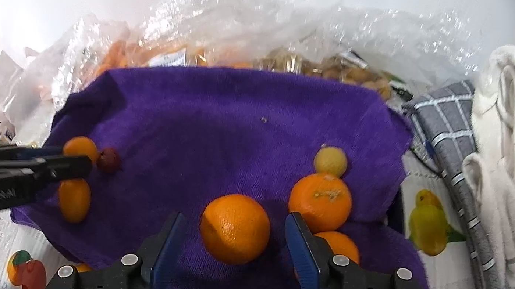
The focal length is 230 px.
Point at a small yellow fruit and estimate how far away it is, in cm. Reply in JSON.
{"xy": [329, 159], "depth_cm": 15.3}
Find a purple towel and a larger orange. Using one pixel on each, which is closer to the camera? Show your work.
Purple towel: at (194, 136), depth ≈ 20.8 cm
Larger orange: at (233, 222), depth ≈ 11.7 cm
Depths: 11.7 < 20.8
Closer to the camera: larger orange
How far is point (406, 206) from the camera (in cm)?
14.9
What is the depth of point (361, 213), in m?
0.138
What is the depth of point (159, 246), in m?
0.083
